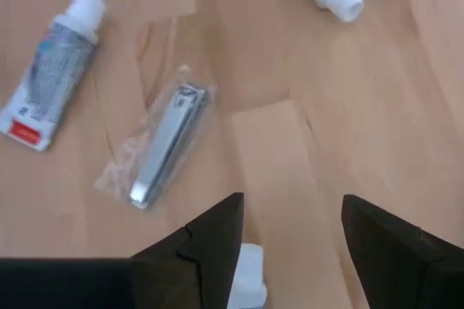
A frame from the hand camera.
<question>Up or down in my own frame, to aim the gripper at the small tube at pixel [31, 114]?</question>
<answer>up</answer>
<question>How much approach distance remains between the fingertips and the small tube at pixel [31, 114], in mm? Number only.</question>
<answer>71</answer>
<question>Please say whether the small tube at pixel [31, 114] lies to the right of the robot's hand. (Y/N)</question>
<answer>N</answer>
